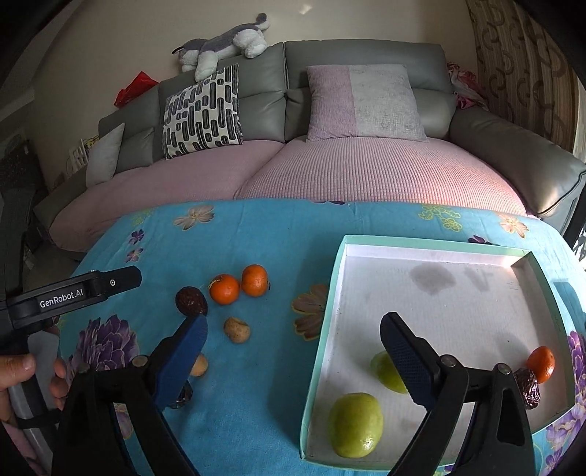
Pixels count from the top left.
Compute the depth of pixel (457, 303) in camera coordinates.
Roughly 19.1 cm from the viewpoint.

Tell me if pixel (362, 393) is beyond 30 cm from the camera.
No

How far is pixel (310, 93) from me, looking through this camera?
I'd estimate 75.3 cm.

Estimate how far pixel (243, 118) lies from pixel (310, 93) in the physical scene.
It's about 30.6 cm.

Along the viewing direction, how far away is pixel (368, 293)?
It's about 22.6 cm away.

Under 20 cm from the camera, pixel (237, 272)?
No

